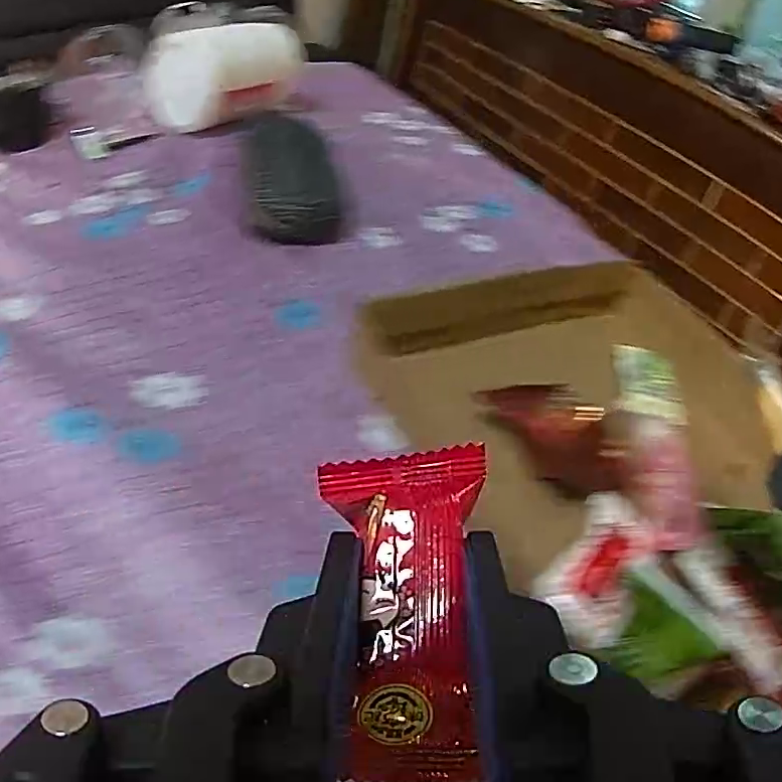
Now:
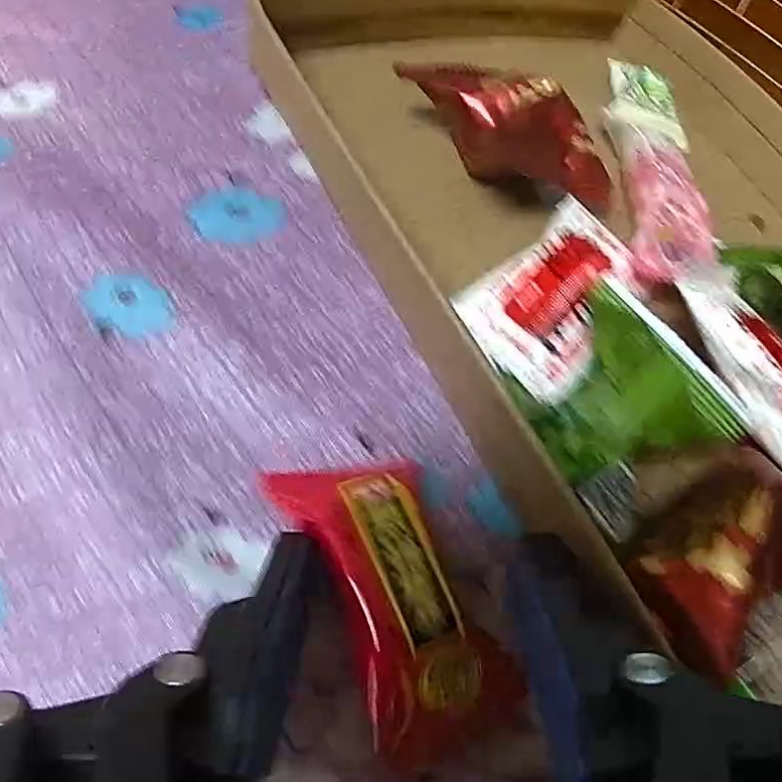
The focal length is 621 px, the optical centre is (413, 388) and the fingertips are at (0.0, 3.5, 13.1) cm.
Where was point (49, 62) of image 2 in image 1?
[179, 351]
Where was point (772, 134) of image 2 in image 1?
[747, 395]
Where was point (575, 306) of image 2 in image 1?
[616, 583]
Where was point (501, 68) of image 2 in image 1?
[555, 389]
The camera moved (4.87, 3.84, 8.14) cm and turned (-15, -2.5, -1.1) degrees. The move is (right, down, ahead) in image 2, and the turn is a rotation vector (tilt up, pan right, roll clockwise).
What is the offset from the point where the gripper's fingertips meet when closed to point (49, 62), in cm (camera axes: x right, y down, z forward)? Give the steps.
In image 1: (179, 351)
Lens distortion: too large to triangulate
Depth: about 19.4 cm
Right of the camera: about -14.7 cm
Down from the camera: about -13.2 cm
From the fingertips = (right, down, depth) - fingertips = (-14.7, -13.2, 19.4) - (0.0, 3.5, 13.1) = (-14.7, -16.7, 6.3) cm
Would closing now pinch that exact spot? no
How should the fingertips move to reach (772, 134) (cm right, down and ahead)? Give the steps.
In image 1: (747, 395)
Lens distortion: too large to triangulate
Depth: about 23.3 cm
Right of the camera: about 16.5 cm
Down from the camera: about -11.7 cm
From the fingertips = (right, down, depth) - fingertips = (16.5, -11.7, 23.3) - (0.0, 3.5, 13.1) = (16.5, -15.2, 10.2) cm
Would closing now pinch that exact spot? no
